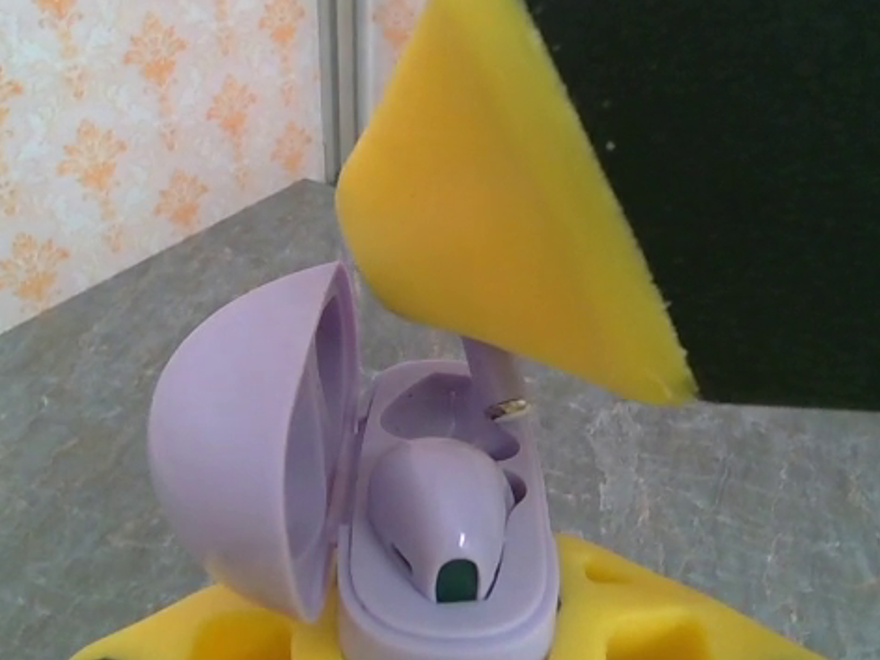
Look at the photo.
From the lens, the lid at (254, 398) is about 6 cm away.
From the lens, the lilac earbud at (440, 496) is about 6 cm away.
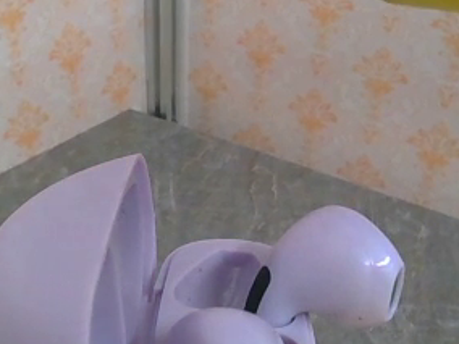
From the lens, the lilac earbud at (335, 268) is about 8 cm away.
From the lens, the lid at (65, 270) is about 6 cm away.
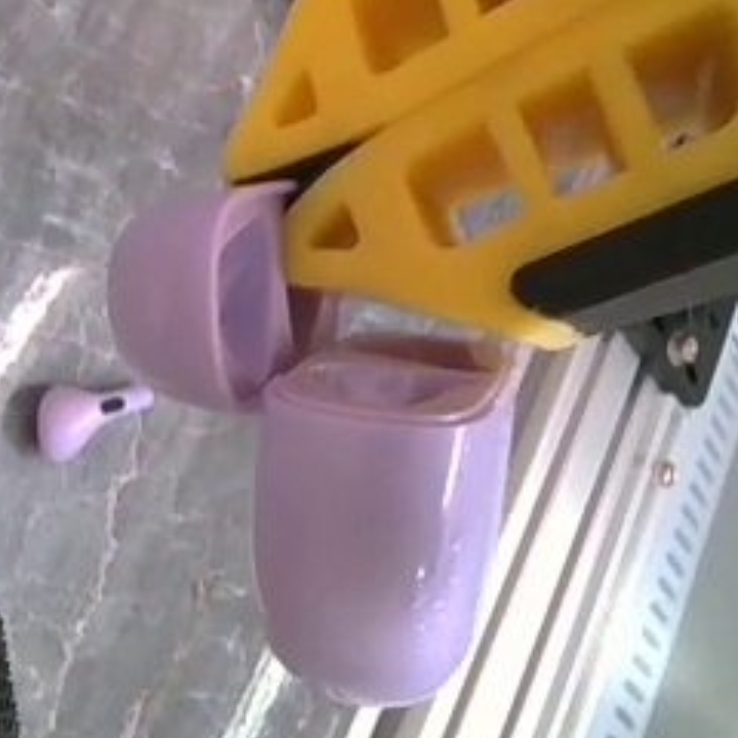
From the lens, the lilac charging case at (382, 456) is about 10 cm away.
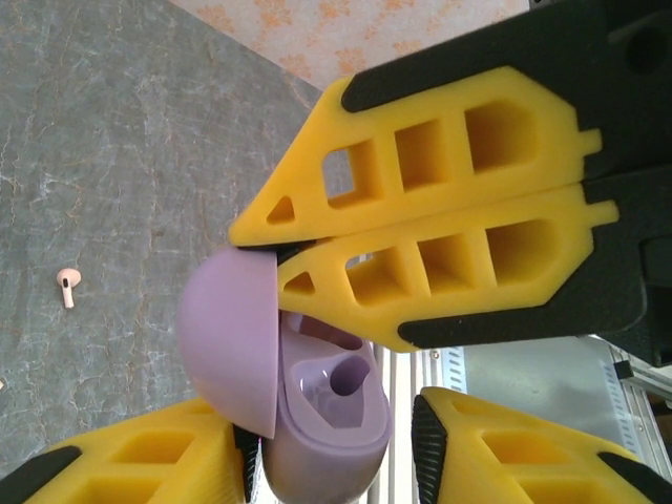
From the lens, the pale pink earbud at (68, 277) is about 33 cm away.
